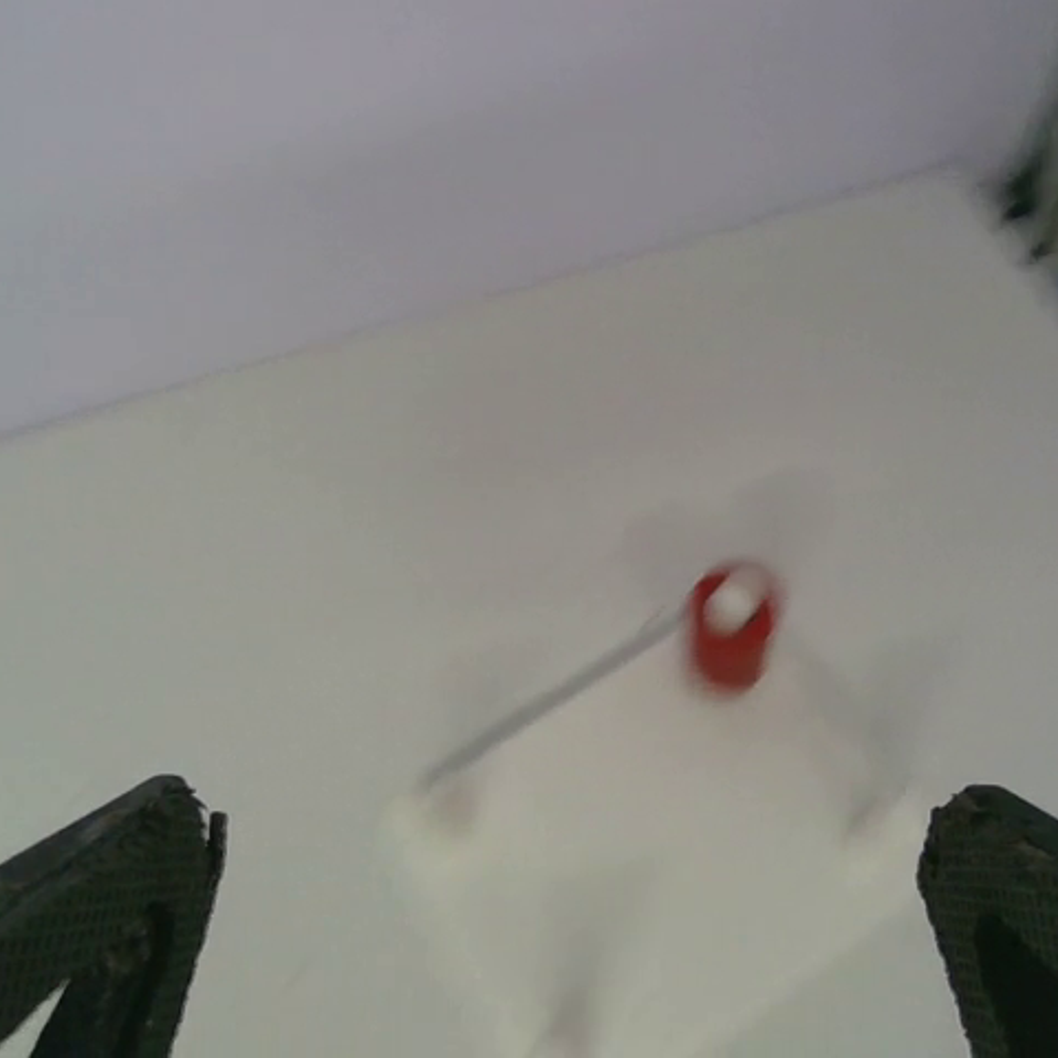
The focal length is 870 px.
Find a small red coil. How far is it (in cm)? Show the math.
Location: (726, 660)
Edges: (691, 614), (772, 636)
Size in the image = √((772 - 691)² + (636 - 614)²) = 84 px
Actual size ≈ 2.8 cm
Depth = focal length · actual size / size in the image = 870 · 2.8 / 84 = 29.0 cm
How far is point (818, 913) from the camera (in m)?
0.285
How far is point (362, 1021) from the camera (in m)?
0.298
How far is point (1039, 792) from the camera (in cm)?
30.7
